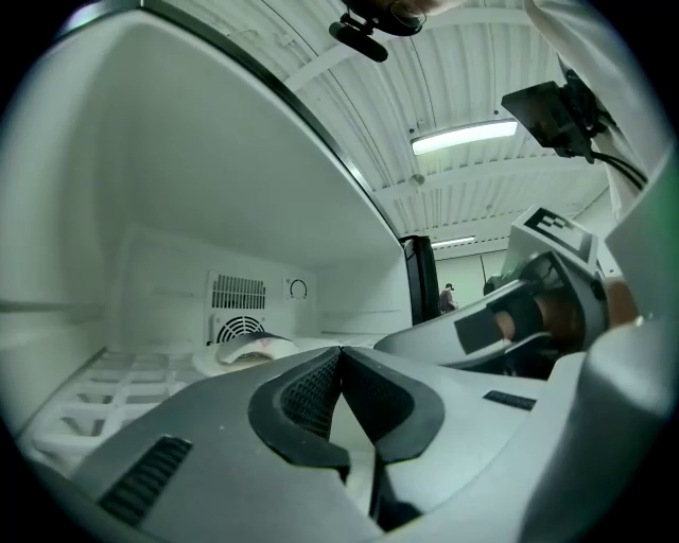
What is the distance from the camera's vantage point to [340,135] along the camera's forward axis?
5.560ft

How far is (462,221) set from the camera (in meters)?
3.692

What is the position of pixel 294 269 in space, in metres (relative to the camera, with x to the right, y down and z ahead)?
(-0.104, -0.003, 0.368)

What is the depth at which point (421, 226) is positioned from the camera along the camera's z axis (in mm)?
4100

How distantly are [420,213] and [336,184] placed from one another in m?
4.074

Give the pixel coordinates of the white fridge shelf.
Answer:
(96, 392)

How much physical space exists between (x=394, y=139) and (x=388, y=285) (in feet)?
7.726

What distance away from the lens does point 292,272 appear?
1.196ft

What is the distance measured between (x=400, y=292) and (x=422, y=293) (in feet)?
0.157

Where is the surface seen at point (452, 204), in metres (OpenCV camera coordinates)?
(2.589, -1.530, 3.047)

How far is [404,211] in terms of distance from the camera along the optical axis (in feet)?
11.282

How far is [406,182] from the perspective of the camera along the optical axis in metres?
2.506

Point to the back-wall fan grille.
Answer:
[236, 329]

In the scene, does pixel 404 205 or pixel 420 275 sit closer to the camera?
pixel 420 275

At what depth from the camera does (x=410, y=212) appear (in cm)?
347.0

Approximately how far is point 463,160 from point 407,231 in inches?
102.87

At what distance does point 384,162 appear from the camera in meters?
2.132

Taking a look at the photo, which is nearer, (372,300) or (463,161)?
(372,300)

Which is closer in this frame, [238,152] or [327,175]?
[238,152]
